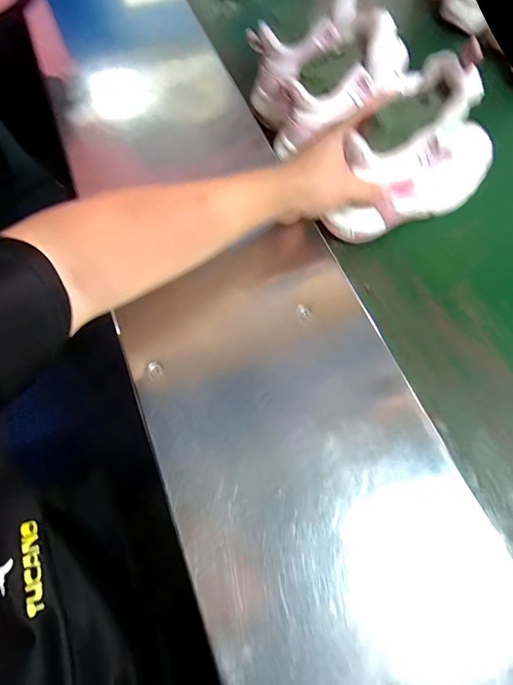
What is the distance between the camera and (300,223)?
0.425 meters

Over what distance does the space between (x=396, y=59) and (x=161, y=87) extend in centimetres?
79.5

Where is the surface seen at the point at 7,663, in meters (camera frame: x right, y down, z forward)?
(-0.153, 0.197, 0.225)

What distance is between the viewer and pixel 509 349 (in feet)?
1.252

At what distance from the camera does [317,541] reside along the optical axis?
31.8 centimetres

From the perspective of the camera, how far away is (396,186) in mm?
372

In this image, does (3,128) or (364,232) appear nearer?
(364,232)

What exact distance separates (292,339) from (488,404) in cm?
20.4

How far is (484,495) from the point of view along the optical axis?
0.339 m

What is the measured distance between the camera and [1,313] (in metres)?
0.233

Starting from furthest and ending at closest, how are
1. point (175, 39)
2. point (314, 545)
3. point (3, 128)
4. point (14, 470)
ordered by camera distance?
point (175, 39) > point (3, 128) > point (314, 545) > point (14, 470)

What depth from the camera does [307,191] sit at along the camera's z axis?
0.341m

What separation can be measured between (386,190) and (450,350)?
0.174 m

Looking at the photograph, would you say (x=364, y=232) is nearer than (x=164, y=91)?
Yes

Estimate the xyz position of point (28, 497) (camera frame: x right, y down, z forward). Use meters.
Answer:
(-0.167, 0.113, 0.268)

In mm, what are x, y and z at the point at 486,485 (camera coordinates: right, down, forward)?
(215, 133, 343)

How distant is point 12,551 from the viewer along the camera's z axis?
25.2 centimetres

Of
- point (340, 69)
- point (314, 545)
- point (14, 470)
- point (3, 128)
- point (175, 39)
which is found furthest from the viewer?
point (175, 39)

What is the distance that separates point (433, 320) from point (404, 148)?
17.3 centimetres

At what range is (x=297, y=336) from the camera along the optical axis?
40.2 centimetres

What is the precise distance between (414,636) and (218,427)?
23.3 centimetres

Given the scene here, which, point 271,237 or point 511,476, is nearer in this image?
point 511,476

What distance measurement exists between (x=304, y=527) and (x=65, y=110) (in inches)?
34.55
